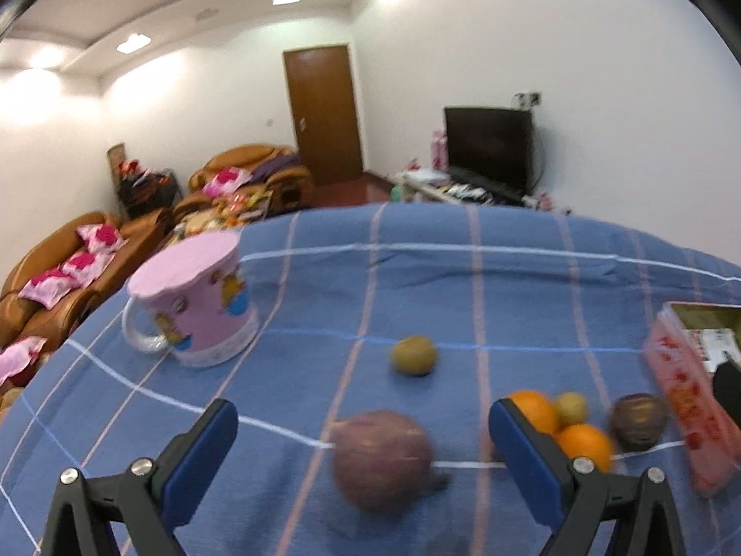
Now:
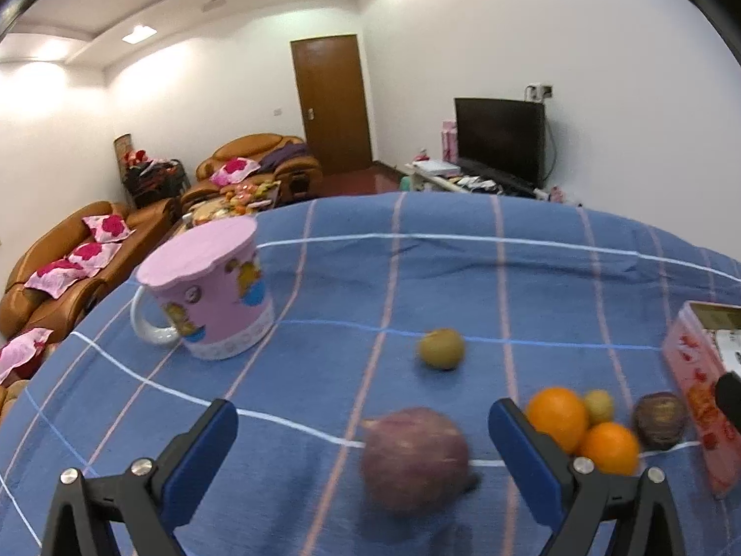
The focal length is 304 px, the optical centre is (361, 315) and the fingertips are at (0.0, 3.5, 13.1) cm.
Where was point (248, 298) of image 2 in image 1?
[232, 308]
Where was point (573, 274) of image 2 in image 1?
[551, 279]
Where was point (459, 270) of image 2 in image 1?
[436, 278]
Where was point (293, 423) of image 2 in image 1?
[272, 426]
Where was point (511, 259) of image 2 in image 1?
[488, 266]
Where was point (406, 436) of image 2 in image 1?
[369, 437]
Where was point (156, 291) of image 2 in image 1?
[146, 302]
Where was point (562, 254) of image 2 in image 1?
[539, 260]
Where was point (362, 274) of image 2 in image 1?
[342, 284]
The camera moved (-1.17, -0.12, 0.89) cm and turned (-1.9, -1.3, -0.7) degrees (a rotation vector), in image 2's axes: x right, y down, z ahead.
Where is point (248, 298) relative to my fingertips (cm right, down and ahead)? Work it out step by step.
Match in image 1: (232, 308)
Lens distortion: small
With the camera's turn undone = (232, 308) rotated by (1.9, 1.3, 0.7) degrees = (240, 296)
Parallax in x = 240 - 248 = -8 px, too small to triangulate
Estimated depth ≈ 20.9 cm
Right of the camera ≈ -8.2 cm
Down from the camera ≈ -1.2 cm
From the fingertips = (right, down, depth) - fingertips = (-8.2, -1.2, 20.9) - (0.0, 3.5, 13.1) = (-8.2, -4.7, 7.8) cm
Between the fingers? no
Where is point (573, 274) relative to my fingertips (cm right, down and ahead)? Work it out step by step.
Match in image 1: (551, 279)
Lens distortion: too large to triangulate
Estimated depth ≈ 20.8 cm
Right of the camera ≈ 17.8 cm
Down from the camera ≈ -3.5 cm
From the fingertips = (right, down, depth) - fingertips = (17.8, -3.5, 20.8) - (0.0, 3.5, 13.1) = (17.8, -7.0, 7.7) cm
Between the fingers? no
